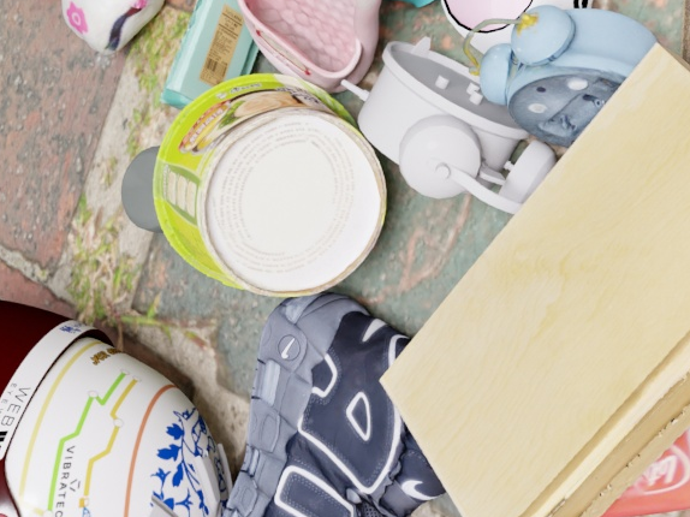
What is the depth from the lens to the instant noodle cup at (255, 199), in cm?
70.8
